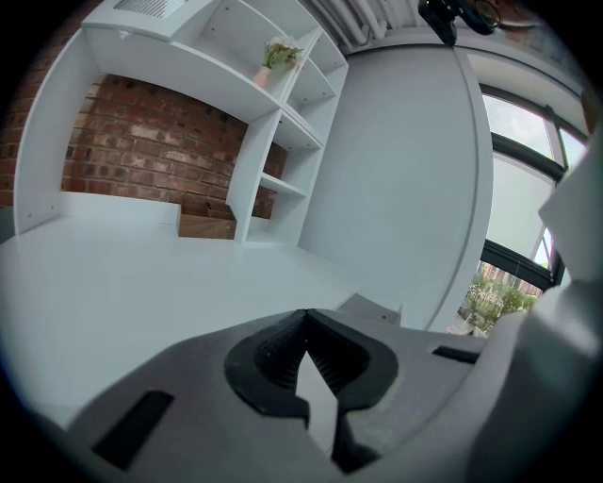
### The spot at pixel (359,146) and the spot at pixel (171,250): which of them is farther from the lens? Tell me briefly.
I think the spot at pixel (359,146).

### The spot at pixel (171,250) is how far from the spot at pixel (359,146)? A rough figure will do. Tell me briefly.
Close to 110 centimetres.

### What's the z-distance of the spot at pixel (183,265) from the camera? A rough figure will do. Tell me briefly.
Approximately 25 centimetres.

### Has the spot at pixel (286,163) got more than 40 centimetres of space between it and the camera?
Yes

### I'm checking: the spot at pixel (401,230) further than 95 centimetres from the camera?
No

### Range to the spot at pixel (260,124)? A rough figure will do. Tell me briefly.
Approximately 46 centimetres.

